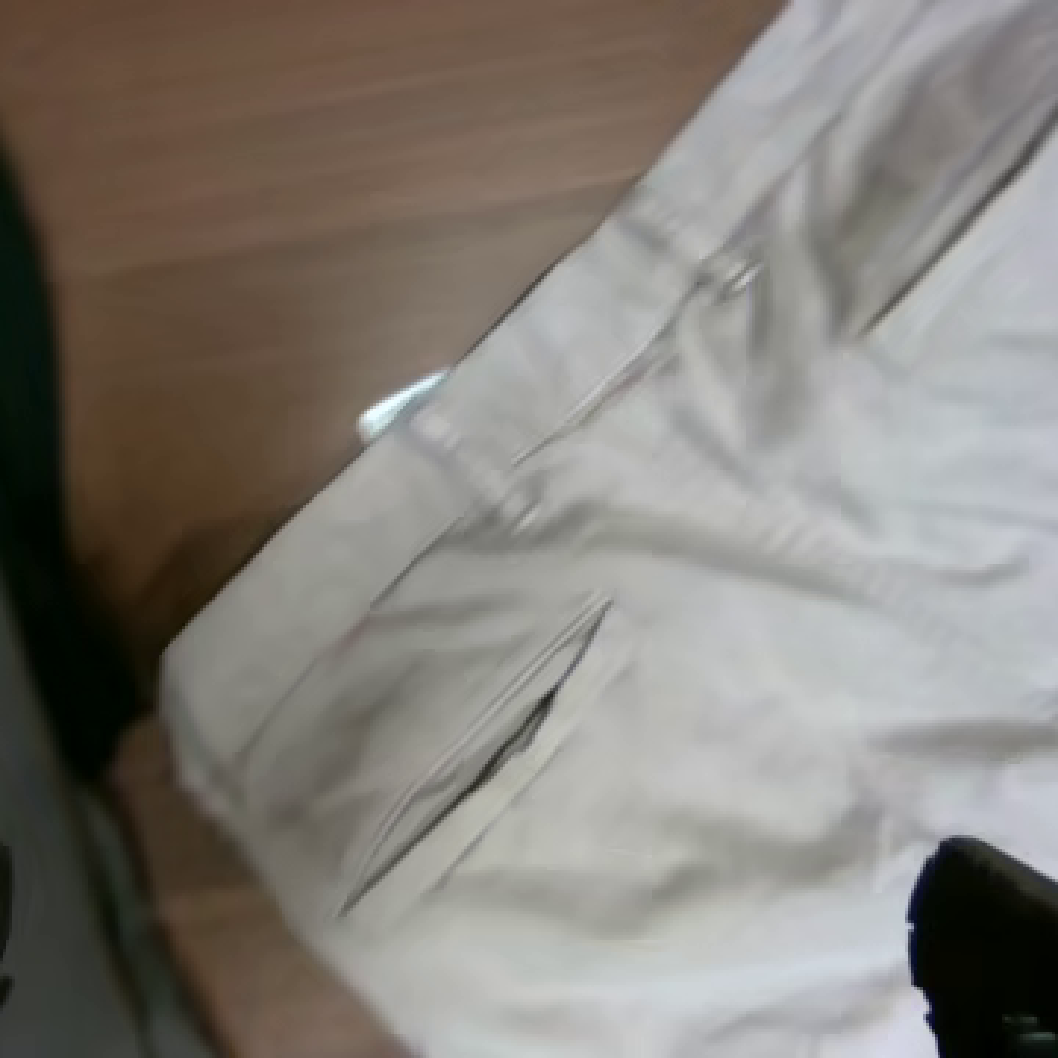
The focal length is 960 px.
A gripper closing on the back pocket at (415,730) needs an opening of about 8.3 centimetres.
